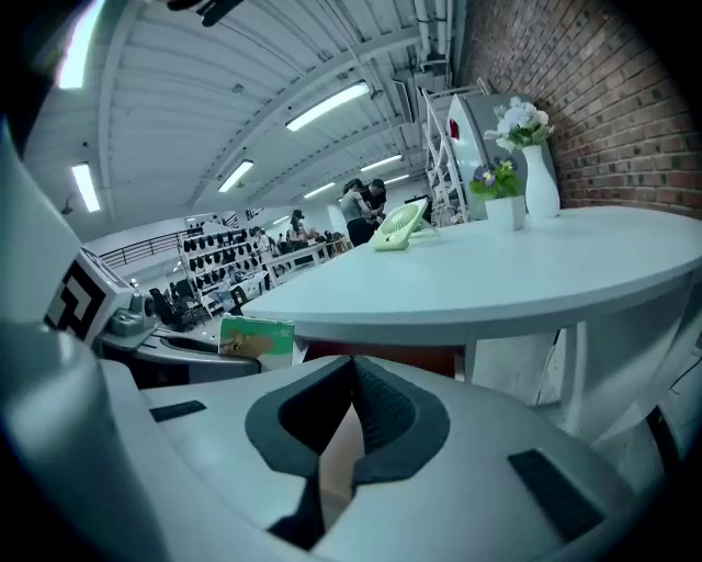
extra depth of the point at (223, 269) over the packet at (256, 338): 132 inches
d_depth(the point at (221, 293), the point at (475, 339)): 51 inches
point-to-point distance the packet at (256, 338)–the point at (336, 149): 164 inches
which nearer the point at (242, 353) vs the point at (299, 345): the point at (242, 353)
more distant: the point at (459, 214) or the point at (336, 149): the point at (336, 149)
